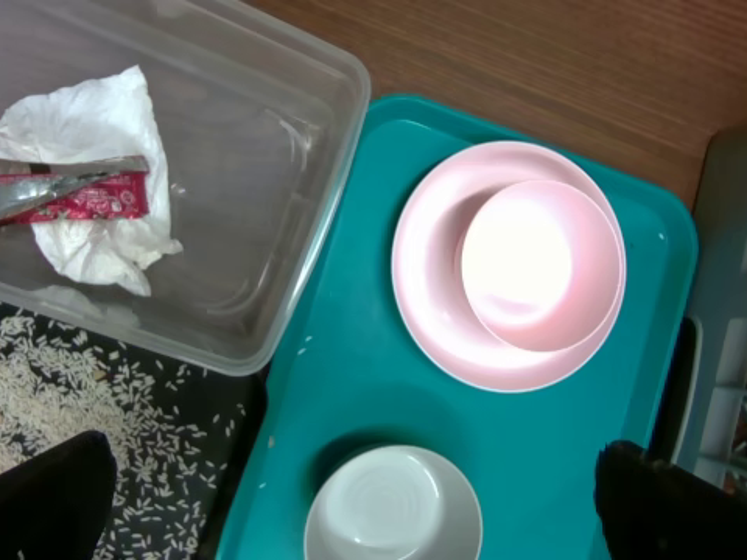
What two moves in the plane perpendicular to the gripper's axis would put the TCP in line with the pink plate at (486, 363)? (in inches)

right 3.8 inches / down 5.9 inches

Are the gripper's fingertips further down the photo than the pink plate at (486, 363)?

yes

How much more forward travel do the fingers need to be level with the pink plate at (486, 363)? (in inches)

9.6 inches

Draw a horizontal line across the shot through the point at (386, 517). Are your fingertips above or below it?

above

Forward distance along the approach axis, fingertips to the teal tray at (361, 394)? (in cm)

23.1 centimetres

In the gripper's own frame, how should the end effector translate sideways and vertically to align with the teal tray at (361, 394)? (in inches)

right 0.1 inches / down 6.6 inches

